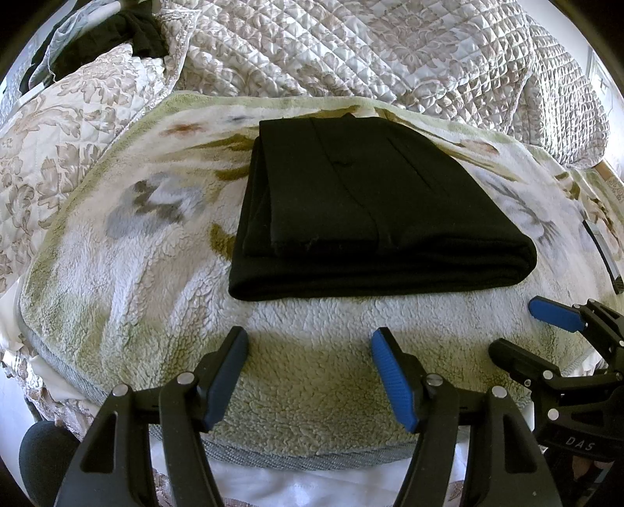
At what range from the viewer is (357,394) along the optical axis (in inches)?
3.94

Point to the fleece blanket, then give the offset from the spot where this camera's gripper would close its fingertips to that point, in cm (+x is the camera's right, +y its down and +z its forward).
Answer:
[129, 273], offset (-11.7, -3.1, -0.5)

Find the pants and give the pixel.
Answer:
(374, 211)

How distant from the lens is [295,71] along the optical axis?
0.344m

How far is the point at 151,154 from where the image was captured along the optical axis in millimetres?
209

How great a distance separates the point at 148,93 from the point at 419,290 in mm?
496

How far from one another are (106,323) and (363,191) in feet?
0.590

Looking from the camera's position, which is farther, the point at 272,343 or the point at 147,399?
the point at 272,343

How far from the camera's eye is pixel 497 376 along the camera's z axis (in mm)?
100

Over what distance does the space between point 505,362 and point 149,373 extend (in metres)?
0.200

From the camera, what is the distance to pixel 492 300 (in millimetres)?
130

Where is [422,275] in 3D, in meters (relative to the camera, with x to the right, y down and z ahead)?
(0.063, 0.004, 0.122)

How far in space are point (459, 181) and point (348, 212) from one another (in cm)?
12.4

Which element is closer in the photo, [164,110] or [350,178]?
[350,178]

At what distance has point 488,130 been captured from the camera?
0.355m

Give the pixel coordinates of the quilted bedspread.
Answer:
(390, 51)

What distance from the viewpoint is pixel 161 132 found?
0.794ft

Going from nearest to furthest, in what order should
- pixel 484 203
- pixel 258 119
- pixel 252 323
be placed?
1. pixel 252 323
2. pixel 484 203
3. pixel 258 119

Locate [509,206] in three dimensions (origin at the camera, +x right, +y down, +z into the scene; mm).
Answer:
(237, -72, 201)

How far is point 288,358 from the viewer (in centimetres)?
11.0
